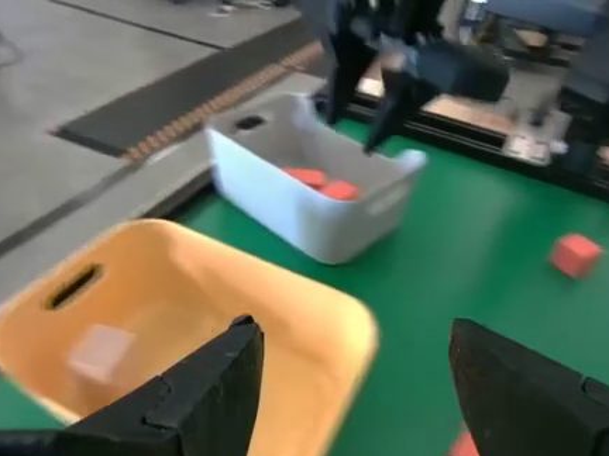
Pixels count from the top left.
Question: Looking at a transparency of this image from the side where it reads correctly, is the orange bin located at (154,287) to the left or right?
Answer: Left.

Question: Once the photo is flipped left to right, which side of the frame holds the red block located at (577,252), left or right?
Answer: Left.

